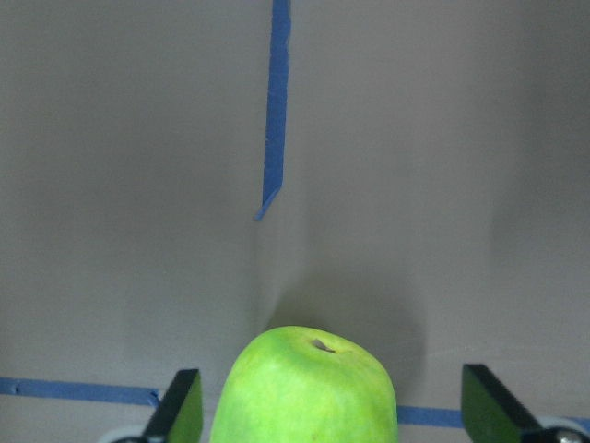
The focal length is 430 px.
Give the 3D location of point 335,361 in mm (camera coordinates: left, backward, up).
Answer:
(-17, -186, -60)

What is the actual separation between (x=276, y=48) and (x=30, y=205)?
0.510 feet

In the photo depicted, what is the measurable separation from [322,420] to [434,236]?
106mm

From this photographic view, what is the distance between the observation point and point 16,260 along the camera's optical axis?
0.234 meters

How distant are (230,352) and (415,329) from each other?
99 millimetres

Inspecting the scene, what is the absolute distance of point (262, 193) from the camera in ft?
0.732

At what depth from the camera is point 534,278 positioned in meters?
0.218

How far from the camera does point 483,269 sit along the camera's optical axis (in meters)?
0.219

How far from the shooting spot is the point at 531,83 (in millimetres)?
212

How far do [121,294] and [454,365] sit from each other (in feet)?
0.594

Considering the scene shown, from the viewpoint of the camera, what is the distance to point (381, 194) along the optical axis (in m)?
0.219

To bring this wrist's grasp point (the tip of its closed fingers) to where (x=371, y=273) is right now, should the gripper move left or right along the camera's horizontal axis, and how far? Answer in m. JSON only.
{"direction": "right", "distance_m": 0.027}

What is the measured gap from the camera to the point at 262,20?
21.7cm

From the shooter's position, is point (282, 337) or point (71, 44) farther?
point (71, 44)

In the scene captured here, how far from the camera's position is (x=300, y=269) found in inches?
8.84

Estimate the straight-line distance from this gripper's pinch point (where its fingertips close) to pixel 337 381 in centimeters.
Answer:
1.9

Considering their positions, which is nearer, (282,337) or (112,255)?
(282,337)

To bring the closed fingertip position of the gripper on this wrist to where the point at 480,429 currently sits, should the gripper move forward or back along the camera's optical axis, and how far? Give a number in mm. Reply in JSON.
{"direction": "back", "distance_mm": 30}

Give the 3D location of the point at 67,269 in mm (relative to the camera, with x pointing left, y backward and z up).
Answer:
(124, -232, -26)

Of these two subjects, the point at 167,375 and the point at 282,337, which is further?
the point at 167,375

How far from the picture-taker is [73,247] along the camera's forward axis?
0.231m

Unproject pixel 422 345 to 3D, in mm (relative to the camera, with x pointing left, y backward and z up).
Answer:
(-66, -224, -65)

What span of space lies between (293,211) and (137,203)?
0.272 ft

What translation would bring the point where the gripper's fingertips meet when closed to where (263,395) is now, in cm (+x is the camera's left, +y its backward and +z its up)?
(2.6, -1.6, -1.4)

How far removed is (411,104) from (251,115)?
8.1 cm
